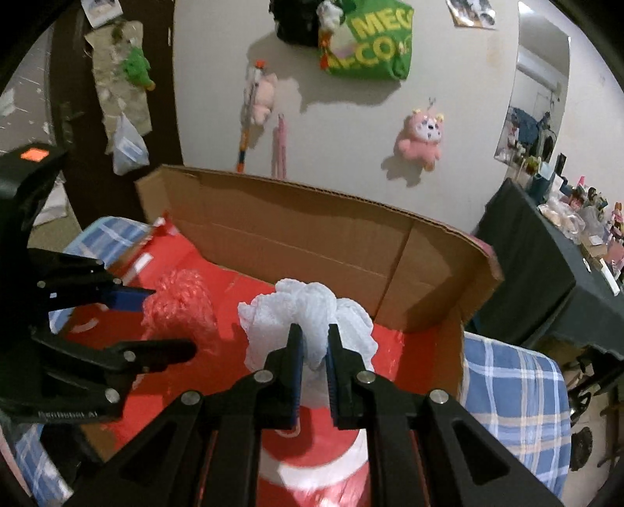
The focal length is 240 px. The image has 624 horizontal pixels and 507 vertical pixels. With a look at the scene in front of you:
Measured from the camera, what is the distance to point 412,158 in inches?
32.19

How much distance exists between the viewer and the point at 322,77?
2.525ft

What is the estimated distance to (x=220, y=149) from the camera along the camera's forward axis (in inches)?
46.94

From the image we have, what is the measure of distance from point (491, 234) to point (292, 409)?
1.124m

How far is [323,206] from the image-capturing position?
0.620ft

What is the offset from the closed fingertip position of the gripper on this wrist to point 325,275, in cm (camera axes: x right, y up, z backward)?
(1.1, 3.1, -11.2)

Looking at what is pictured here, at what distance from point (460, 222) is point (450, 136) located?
0.432 meters

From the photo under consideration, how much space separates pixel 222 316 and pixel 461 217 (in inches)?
45.05

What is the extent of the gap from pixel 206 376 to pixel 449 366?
0.722 feet

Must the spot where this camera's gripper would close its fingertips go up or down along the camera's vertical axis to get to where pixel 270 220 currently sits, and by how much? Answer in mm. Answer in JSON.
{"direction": "up", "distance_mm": 84}

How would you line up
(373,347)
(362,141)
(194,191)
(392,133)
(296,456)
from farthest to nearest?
(362,141) → (392,133) → (194,191) → (296,456) → (373,347)

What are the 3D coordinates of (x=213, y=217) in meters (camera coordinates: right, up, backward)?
(-0.111, 0.059, -0.247)

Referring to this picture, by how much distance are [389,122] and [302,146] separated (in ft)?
1.406

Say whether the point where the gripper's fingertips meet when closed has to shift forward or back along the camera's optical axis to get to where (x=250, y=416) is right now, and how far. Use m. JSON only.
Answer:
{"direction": "back", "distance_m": 0.070}

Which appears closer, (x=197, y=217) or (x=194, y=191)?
(x=194, y=191)

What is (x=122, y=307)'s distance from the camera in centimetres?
12.7

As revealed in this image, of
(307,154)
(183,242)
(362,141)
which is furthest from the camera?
(307,154)

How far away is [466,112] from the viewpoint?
65.5 centimetres

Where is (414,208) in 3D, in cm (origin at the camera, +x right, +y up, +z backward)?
(49.3, 30.0, -105.9)

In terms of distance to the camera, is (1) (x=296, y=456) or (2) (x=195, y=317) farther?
(1) (x=296, y=456)

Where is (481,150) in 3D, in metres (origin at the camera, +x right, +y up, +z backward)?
(0.718, 0.510, -0.732)

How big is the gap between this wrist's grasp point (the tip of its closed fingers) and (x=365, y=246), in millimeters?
100

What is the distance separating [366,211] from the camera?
0.178m

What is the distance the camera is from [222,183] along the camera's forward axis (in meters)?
0.211

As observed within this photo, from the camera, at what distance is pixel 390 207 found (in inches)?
6.56

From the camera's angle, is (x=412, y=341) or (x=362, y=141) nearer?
(x=412, y=341)

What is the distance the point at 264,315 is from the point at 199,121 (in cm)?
146.7
